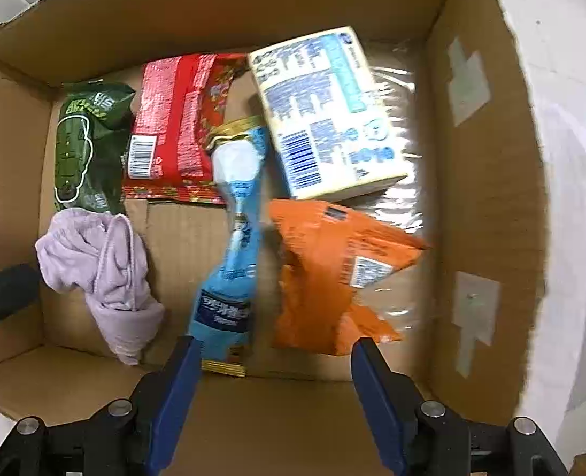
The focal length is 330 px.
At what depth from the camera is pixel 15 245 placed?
0.19 metres

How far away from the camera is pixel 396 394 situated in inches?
3.16

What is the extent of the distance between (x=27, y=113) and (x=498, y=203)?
13.06 inches

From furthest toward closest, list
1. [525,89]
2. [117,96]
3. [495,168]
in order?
1. [117,96]
2. [495,168]
3. [525,89]

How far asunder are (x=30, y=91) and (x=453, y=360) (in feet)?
1.21

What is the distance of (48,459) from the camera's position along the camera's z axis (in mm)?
50

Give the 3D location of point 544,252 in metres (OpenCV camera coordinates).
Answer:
(0.092, 0.003, 0.095)

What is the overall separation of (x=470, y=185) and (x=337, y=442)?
5.63 inches

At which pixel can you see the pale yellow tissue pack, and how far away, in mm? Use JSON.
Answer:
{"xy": [325, 115], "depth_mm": 154}

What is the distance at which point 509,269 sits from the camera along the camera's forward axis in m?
0.12

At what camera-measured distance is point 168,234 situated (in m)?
0.21

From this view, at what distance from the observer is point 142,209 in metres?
0.21

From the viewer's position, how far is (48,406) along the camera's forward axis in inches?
5.18

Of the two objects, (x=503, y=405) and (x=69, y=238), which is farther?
(x=69, y=238)

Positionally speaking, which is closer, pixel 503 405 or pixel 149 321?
pixel 503 405

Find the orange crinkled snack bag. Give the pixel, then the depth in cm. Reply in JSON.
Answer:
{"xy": [331, 270], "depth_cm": 13.8}

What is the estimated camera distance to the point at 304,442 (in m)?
0.13

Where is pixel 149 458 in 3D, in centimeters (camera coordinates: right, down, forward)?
(-3.3, 5.1, 5.9)

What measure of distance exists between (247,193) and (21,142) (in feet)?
0.67
